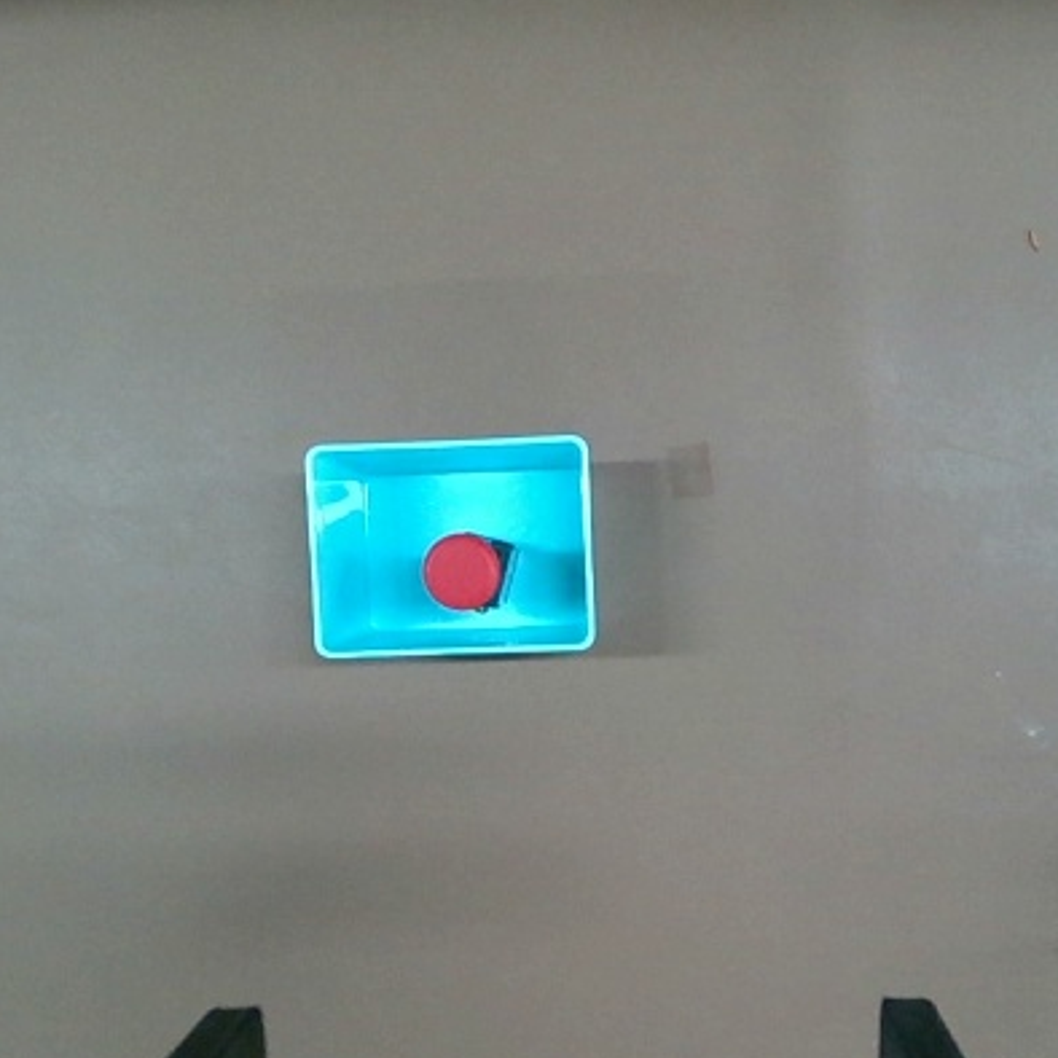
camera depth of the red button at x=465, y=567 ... 52 centimeters
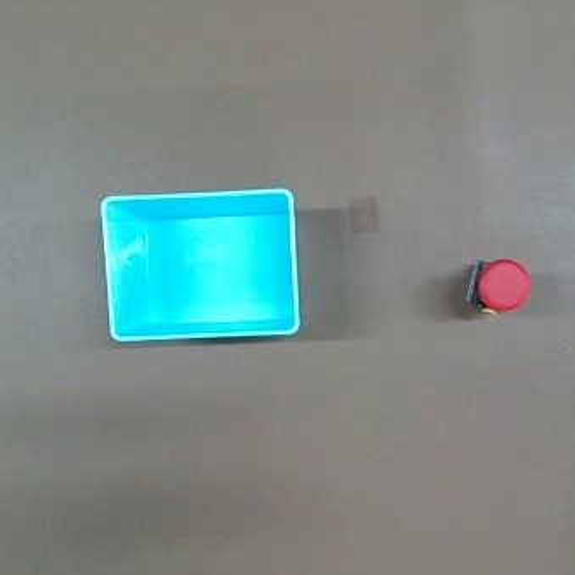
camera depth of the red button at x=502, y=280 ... 49 centimeters
